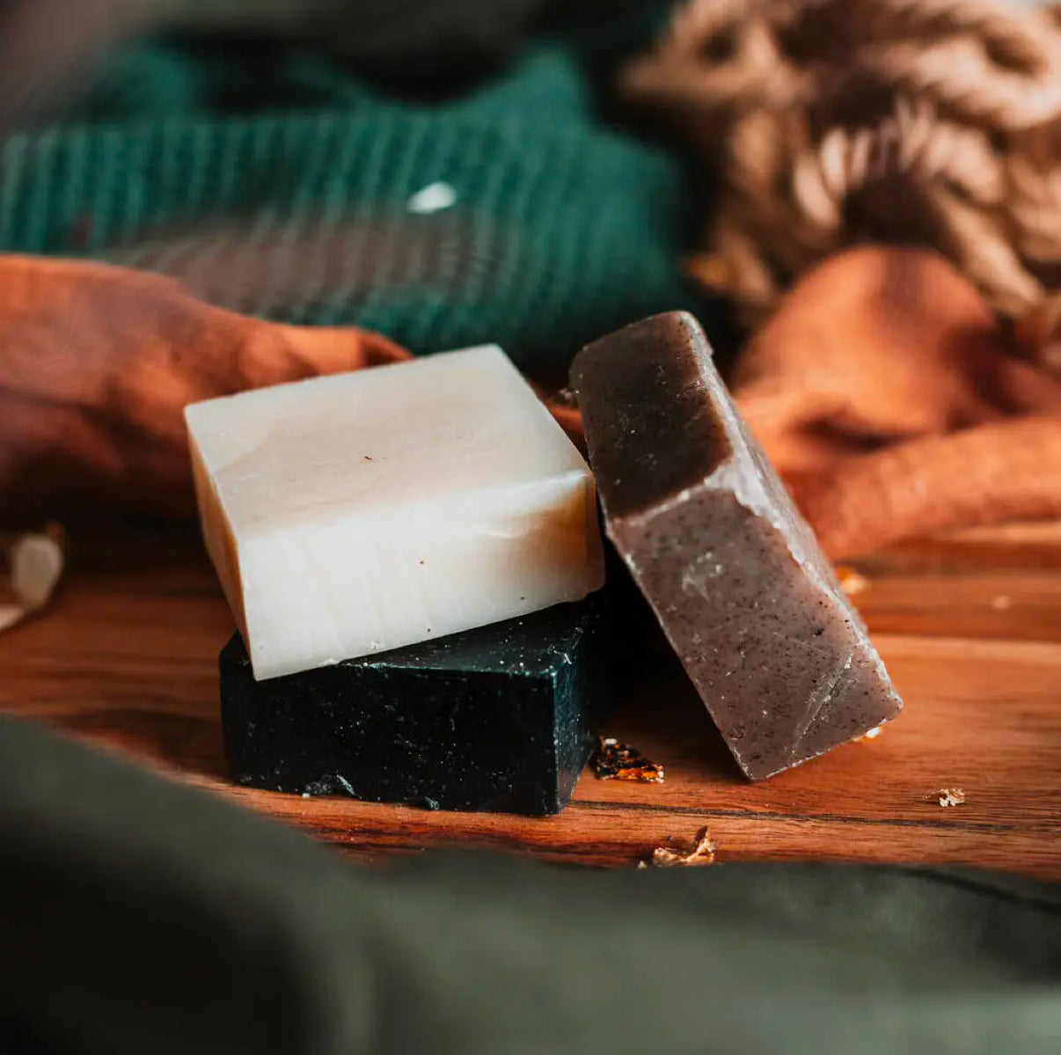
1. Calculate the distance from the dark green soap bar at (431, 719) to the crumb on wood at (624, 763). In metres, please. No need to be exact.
About 0.04 m
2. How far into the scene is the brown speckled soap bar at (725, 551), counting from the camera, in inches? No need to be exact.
About 14 in
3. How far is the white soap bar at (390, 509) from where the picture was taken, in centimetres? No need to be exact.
About 36 cm
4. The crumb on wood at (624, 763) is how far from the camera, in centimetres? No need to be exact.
About 38 cm
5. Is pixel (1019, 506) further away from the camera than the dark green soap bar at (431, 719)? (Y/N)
Y
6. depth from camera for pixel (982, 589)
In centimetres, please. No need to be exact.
About 45 cm
